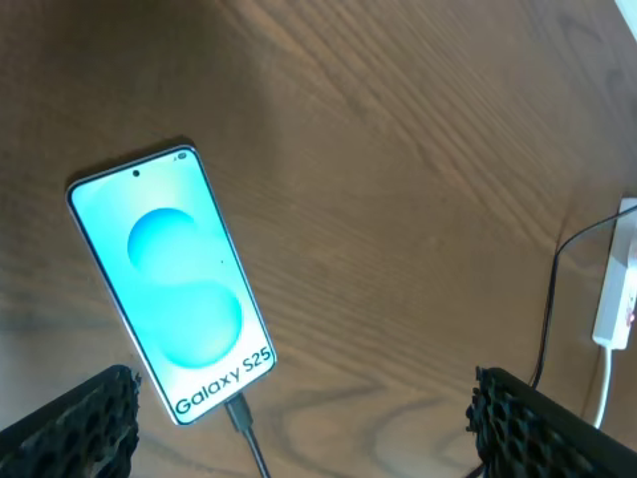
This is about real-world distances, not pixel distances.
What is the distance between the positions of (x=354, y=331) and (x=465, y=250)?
0.145m

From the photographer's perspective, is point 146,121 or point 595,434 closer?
point 595,434

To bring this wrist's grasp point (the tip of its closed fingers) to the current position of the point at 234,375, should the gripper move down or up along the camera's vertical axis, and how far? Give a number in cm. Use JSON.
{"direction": "down", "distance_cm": 4.7}

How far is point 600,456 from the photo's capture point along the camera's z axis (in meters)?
0.061

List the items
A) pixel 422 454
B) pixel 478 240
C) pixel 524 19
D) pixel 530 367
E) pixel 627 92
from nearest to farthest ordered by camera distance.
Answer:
1. pixel 422 454
2. pixel 478 240
3. pixel 524 19
4. pixel 530 367
5. pixel 627 92

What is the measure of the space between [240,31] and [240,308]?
0.164 meters

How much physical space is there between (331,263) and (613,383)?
1.898ft

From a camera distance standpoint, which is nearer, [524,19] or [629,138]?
[524,19]

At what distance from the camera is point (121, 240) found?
21.3 cm

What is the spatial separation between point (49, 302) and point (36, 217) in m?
0.041

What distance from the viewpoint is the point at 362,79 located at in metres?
0.312

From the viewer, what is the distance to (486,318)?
1.411 ft

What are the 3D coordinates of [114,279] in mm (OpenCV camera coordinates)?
(-103, 20, 212)

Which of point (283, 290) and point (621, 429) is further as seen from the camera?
point (621, 429)

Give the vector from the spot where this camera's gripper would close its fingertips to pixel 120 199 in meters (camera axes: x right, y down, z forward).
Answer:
(-0.094, -0.053, 0.115)

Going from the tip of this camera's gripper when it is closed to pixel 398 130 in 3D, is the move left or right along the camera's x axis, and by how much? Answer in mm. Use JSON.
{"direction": "right", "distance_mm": 66}

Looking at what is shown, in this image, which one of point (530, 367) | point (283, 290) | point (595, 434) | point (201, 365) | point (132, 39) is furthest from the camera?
point (530, 367)

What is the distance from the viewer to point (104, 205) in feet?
0.678

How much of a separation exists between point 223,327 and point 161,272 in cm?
5.0

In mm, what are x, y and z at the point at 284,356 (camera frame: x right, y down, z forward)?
(-23, 78, 287)

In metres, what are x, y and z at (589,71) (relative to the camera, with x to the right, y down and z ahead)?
(0.331, -0.206, 0.536)

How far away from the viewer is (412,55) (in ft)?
1.119

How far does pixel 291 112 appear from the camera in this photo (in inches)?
10.93

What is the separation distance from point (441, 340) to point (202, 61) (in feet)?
0.976

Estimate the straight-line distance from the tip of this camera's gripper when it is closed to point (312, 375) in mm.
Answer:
216

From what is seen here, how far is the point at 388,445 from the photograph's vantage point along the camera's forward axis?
0.355 meters

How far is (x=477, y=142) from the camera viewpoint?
0.401 metres
